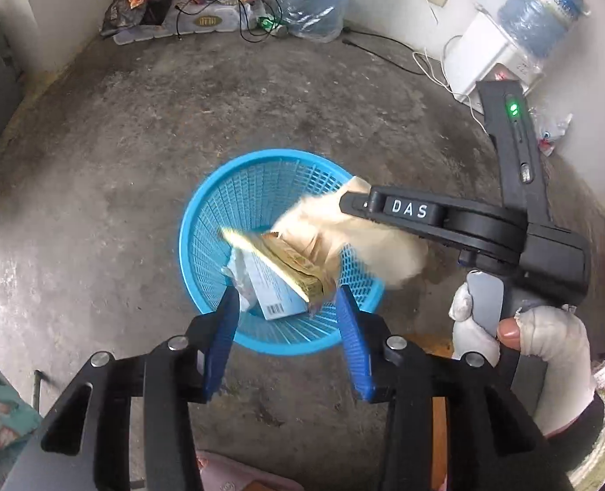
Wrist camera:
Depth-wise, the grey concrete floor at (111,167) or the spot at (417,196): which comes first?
The spot at (417,196) is closest.
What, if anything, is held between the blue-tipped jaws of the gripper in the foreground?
The blue-tipped jaws are open and do not appear to be holding anything.
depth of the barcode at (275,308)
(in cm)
The barcode at (275,308) sits about 41.9 centimeters away.
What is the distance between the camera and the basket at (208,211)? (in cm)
It's 31.8 centimeters away.
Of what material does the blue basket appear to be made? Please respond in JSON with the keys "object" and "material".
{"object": "blue basket", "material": "plastic"}
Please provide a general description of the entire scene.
The photograph looks down on a worn grey floor, on which a round blue basket containing packaging and other items stands. Two dark gripper jaws with blue tips extend from the bottom edge, while a white-gloved hand and a black device marked "DAS" are visible on the right. Cables, a large water bottle and assorted items lie along the walls in the background.
